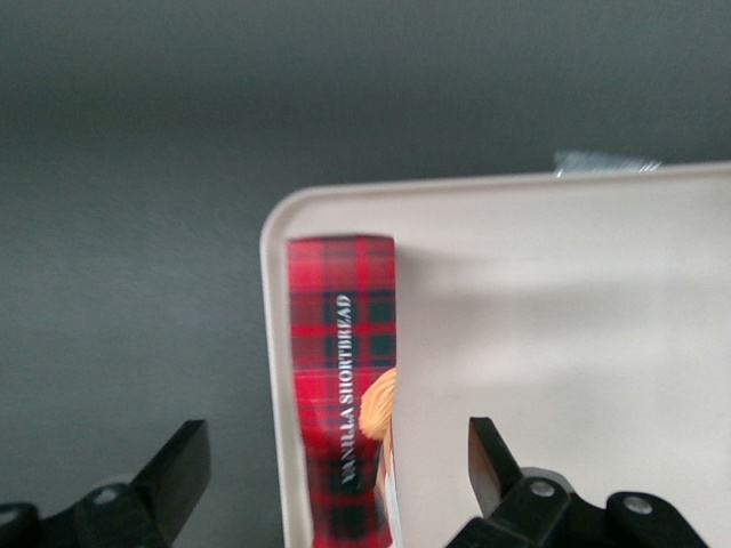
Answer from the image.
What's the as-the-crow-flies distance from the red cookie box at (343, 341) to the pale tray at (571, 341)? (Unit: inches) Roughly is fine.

7 in

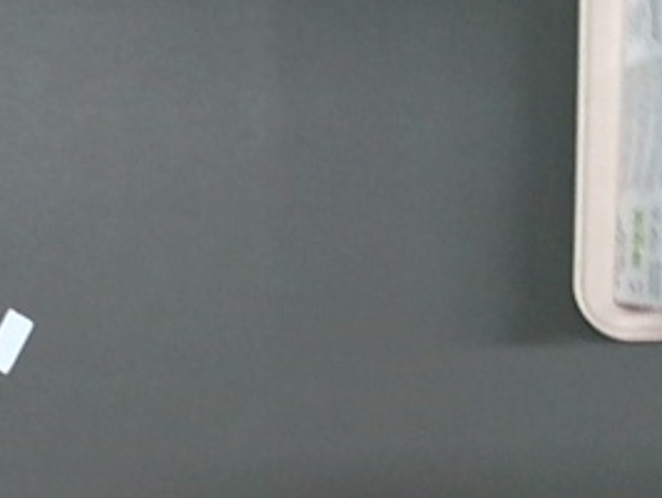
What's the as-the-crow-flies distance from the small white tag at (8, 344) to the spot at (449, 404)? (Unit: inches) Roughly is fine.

11 in

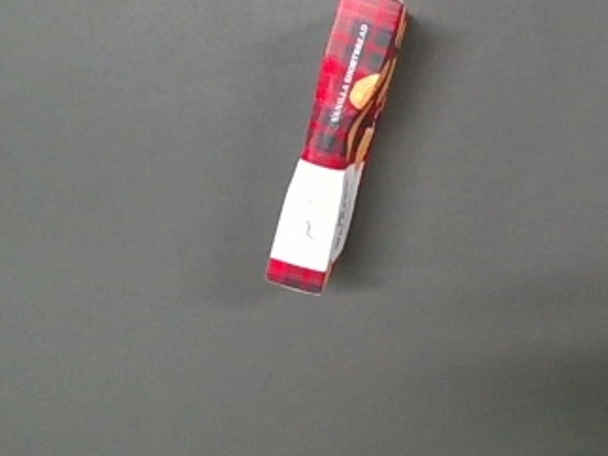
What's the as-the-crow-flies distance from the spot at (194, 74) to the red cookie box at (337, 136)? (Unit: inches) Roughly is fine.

7 in

